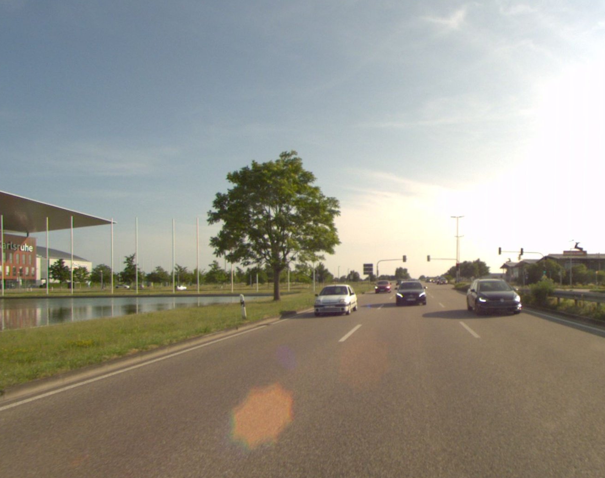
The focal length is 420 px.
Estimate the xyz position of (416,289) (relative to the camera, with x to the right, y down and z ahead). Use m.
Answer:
(7.33, 3.17, 25.78)

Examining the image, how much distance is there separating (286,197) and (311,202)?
83.7 inches

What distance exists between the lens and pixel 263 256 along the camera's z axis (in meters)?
36.7

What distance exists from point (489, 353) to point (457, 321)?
21.9ft

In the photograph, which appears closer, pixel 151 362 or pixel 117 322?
pixel 151 362

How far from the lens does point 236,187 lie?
3851cm

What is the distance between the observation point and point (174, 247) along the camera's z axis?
74442mm

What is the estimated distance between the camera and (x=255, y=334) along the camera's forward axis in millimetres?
14215

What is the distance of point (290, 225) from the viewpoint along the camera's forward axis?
35.8 meters

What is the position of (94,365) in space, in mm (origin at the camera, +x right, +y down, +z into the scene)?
(-3869, 2512, 9243)

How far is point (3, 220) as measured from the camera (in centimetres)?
7541

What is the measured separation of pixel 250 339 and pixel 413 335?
16.1 ft

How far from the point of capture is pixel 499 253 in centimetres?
5885

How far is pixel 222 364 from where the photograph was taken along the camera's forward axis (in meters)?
9.38

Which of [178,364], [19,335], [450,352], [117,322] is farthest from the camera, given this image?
[117,322]

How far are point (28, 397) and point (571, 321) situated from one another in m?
14.1

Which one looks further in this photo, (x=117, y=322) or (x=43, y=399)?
(x=117, y=322)

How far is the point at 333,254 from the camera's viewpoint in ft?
132

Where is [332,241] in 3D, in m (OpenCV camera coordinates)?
(2.90, 0.27, 37.25)

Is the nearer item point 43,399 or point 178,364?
point 43,399

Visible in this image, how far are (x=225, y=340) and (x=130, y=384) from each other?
5233 millimetres

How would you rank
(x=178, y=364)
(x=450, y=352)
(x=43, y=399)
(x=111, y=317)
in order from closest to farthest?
(x=43, y=399), (x=450, y=352), (x=178, y=364), (x=111, y=317)

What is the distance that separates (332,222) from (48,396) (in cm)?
2994
